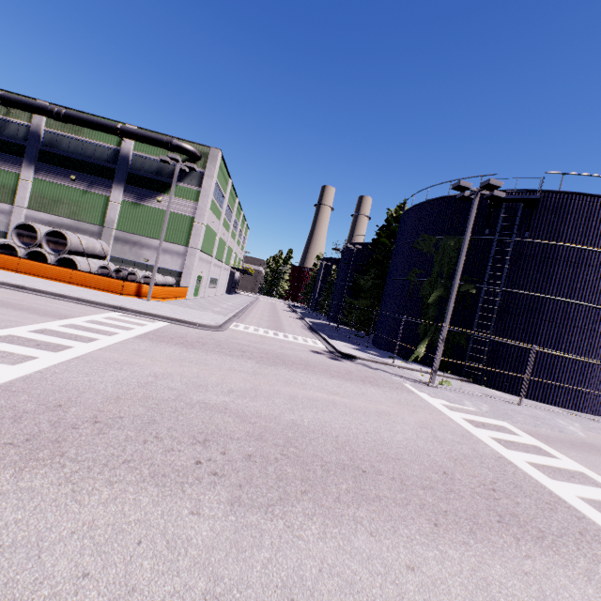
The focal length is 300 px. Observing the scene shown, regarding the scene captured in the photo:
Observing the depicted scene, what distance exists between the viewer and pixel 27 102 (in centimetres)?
2625

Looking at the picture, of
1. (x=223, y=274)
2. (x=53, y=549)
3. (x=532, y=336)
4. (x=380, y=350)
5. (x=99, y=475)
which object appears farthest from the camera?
(x=223, y=274)

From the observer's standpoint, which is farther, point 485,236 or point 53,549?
point 485,236

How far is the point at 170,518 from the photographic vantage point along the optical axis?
376 centimetres

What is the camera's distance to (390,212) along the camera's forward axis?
35.4m

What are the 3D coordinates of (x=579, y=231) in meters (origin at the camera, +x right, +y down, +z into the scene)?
(15.95, -3.94, 17.16)

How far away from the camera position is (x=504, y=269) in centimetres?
1811

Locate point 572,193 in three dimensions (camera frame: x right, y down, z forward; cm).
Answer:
(1563, -613, 1728)

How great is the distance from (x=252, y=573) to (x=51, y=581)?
74.3 inches

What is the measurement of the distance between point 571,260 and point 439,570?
20.0 metres

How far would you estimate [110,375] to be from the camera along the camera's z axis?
303 inches

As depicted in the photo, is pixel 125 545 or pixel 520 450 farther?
pixel 520 450

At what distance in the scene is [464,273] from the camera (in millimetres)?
19688

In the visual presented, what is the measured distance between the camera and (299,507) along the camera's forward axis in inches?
176

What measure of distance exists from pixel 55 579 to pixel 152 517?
1.02 meters

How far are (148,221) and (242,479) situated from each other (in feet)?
98.6

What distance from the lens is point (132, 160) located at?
29.0 meters

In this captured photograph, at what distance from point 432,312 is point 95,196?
31662 mm

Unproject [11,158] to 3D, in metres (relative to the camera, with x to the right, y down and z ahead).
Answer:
(-26.77, -13.19, 27.86)

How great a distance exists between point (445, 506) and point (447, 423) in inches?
210

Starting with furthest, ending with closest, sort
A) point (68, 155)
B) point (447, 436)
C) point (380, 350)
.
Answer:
point (68, 155), point (380, 350), point (447, 436)

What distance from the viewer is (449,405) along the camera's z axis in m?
12.5

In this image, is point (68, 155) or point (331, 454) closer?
point (331, 454)
